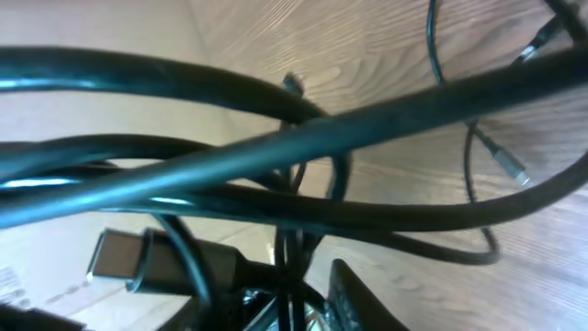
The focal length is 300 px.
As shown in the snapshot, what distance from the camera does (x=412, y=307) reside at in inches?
16.02

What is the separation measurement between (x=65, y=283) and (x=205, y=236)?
307mm

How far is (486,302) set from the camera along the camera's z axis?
300mm

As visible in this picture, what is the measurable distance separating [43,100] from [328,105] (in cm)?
58.0

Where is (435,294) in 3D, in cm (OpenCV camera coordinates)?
(17.5, 15.9, 36.0)

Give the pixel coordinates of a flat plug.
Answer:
(124, 257)

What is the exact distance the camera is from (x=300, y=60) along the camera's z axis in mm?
417

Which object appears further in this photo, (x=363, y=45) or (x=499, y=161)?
(x=363, y=45)

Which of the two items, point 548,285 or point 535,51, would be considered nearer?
point 535,51

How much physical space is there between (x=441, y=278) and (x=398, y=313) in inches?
5.41

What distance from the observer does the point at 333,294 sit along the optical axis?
85mm

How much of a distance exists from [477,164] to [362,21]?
176 mm

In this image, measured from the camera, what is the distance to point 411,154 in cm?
31.3

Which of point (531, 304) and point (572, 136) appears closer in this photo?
point (572, 136)

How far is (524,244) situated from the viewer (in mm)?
246

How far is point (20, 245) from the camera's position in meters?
0.59

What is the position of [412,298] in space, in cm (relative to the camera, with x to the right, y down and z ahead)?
(16.4, 18.1, 39.9)

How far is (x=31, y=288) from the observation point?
60.8 centimetres
